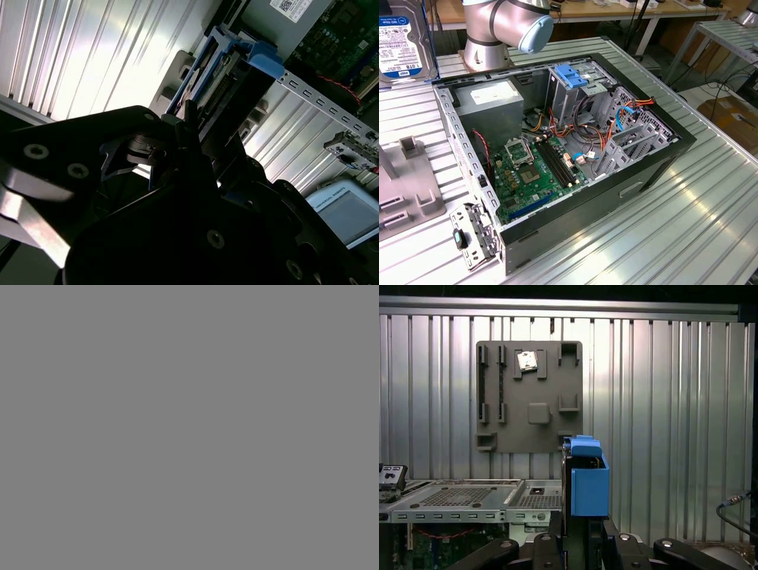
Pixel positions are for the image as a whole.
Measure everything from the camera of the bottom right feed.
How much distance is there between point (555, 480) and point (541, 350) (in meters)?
0.255

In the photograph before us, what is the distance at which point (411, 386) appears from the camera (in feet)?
1.514

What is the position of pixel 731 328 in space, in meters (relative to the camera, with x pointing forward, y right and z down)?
(0.479, 0.336, -0.212)

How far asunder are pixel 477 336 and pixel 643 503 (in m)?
0.475

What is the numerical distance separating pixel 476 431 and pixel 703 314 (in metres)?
0.521

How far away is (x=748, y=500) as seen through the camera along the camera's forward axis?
48.8cm

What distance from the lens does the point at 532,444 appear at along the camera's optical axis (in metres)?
0.463

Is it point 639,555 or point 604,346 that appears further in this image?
point 604,346

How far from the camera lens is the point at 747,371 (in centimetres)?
48.2

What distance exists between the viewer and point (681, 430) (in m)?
0.479

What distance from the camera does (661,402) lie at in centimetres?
47.6

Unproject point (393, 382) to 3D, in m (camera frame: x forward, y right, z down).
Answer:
(0.456, -0.345, -0.094)

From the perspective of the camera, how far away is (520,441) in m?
0.462

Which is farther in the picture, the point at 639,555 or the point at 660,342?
the point at 660,342

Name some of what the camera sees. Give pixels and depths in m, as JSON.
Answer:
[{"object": "grey holder plate", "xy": [515, 434], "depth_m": 0.461}, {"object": "disk", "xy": [586, 481], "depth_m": 0.122}]

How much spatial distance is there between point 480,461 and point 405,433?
158 mm

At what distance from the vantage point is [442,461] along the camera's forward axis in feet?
1.527
